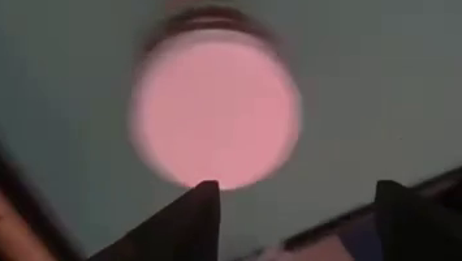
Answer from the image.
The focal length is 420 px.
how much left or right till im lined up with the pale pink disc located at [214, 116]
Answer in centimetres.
2.4 left
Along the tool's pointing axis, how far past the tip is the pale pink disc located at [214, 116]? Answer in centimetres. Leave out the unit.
2.1
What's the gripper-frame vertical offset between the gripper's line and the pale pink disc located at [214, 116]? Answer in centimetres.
1.6 up
